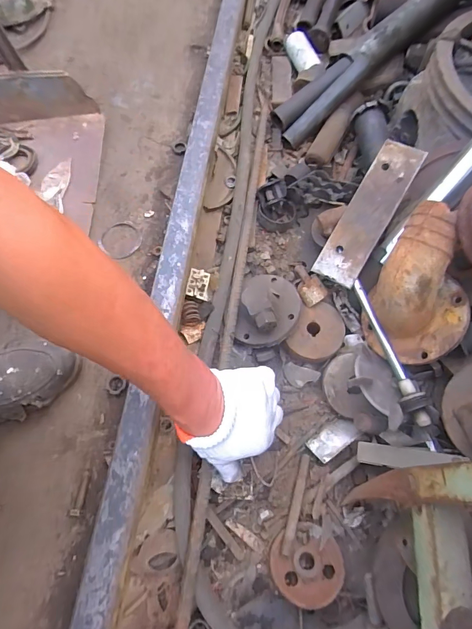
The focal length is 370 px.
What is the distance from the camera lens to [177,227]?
50.8 centimetres

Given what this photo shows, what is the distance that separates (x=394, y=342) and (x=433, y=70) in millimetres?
414

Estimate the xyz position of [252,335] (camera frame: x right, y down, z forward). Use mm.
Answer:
(22, 28, 499)

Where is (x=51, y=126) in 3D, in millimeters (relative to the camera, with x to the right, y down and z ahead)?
(-344, -350, 694)

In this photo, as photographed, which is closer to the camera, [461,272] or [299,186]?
[461,272]

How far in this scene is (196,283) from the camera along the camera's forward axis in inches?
20.85

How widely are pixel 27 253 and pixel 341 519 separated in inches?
17.37

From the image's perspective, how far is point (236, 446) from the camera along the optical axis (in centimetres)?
38.0

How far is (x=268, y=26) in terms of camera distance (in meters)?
0.739

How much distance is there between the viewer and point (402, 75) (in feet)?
2.140

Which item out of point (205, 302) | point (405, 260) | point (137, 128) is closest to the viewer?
point (405, 260)

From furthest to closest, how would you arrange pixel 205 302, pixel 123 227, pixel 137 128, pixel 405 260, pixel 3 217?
pixel 137 128 → pixel 123 227 → pixel 205 302 → pixel 405 260 → pixel 3 217

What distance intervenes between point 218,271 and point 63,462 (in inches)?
12.97

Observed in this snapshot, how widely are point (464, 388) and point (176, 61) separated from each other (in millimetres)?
808

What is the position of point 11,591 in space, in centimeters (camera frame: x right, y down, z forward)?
(-25.7, 31.7, 42.6)

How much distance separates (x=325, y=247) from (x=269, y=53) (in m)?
0.487

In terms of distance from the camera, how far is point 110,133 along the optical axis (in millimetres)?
689

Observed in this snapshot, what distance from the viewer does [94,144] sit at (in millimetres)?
670

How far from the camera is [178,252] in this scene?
1.624 ft

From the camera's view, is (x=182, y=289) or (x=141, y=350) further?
(x=182, y=289)

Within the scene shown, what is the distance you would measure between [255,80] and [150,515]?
736mm

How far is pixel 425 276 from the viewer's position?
402 millimetres

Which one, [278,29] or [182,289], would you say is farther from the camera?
[278,29]
